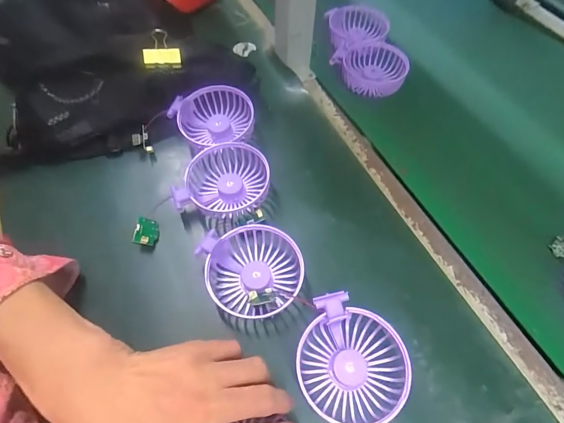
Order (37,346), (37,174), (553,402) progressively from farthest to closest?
(37,174), (553,402), (37,346)

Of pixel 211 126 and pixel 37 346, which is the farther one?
pixel 211 126

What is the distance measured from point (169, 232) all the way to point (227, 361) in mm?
175

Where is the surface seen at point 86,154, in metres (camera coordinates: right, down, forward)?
(-0.234, -0.068, 0.426)

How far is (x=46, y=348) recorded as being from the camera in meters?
0.237

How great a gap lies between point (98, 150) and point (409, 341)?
39.9 centimetres

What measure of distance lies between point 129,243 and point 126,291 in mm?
54

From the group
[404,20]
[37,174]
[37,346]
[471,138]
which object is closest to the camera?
[37,346]

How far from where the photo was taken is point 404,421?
11.55 inches

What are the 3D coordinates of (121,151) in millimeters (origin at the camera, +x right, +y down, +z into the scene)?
(-195, -72, 431)

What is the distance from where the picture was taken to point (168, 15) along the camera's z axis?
0.558 m

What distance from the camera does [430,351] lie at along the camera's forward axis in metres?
0.316

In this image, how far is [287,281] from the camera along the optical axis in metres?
0.348

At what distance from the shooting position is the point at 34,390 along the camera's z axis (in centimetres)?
22.6

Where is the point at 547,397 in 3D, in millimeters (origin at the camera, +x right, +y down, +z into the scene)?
(225, 157, 301)

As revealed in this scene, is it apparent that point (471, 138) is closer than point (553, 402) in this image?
No

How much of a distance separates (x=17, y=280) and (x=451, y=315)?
1.191 ft

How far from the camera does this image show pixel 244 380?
0.256 meters

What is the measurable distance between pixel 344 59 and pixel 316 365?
39.6cm

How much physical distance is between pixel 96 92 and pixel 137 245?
0.668ft

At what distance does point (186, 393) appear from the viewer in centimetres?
22.9

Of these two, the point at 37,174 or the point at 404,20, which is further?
the point at 404,20

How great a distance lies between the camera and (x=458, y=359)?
31.3cm
